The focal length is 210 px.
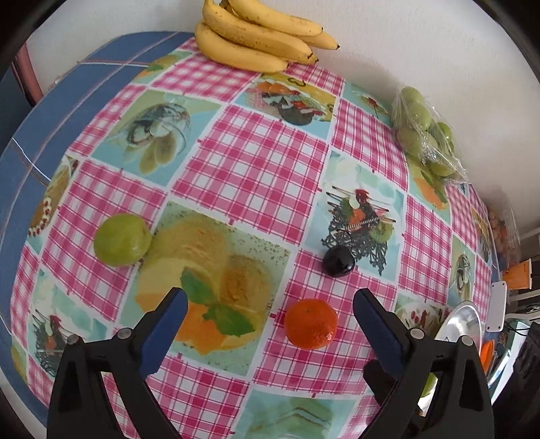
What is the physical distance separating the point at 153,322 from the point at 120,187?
0.481ft

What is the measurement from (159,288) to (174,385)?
84mm

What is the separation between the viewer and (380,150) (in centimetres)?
23.8

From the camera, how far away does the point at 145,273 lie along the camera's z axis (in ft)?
0.473

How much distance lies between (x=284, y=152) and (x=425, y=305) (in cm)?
25.0

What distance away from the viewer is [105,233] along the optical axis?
11.4 cm

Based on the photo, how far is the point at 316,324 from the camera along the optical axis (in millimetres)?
133

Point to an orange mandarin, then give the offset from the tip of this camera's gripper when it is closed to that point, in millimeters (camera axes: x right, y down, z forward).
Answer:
(311, 323), offset (30, 29, 3)

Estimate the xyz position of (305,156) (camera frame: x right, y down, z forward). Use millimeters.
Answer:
(38, -79, 204)

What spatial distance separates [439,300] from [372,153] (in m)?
0.223

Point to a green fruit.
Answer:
(122, 239)

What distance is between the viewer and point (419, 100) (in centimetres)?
20.7

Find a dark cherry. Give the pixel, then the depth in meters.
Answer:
[338, 261], 0.163 meters

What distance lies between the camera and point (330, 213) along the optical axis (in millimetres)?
194

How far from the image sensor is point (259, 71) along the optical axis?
8.94 inches

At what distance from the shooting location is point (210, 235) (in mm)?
164

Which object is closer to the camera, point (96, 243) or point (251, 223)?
point (96, 243)

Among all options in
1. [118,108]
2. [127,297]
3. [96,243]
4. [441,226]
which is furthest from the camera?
[441,226]

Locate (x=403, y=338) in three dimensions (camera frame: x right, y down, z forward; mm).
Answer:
(55, 43, 63)

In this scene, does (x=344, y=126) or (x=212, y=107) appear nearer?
(x=212, y=107)
